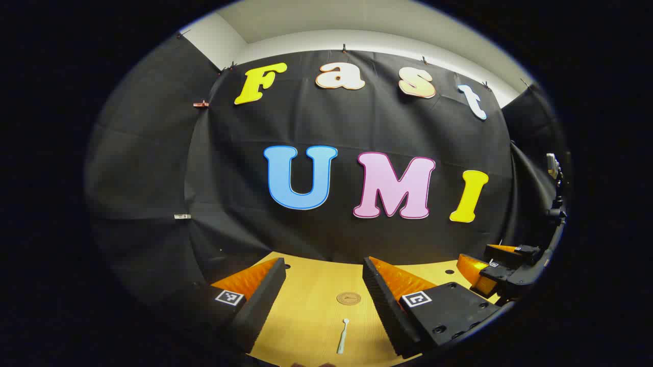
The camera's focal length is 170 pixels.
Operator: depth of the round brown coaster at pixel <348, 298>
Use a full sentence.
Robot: The estimated depth of the round brown coaster at pixel <348, 298> from the camera is 18.2 inches.
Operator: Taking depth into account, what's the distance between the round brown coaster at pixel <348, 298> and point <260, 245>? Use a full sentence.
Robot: As the crow flies, the round brown coaster at pixel <348, 298> to point <260, 245> is 20.3 inches.
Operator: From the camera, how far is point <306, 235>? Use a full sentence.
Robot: The z-distance from the camera to point <306, 235> is 28.8 inches.
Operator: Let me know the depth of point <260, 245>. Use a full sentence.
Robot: The estimated depth of point <260, 245> from the camera is 29.1 inches.
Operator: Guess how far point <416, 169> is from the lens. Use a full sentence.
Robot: Seen from the camera, point <416, 169> lies at a depth of 24.9 inches.
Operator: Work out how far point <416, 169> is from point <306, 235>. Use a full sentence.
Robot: Going straight from point <416, 169> to point <306, 235> covers 23.7 inches.
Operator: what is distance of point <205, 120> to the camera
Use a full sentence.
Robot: Point <205, 120> has a depth from the camera of 27.4 inches.
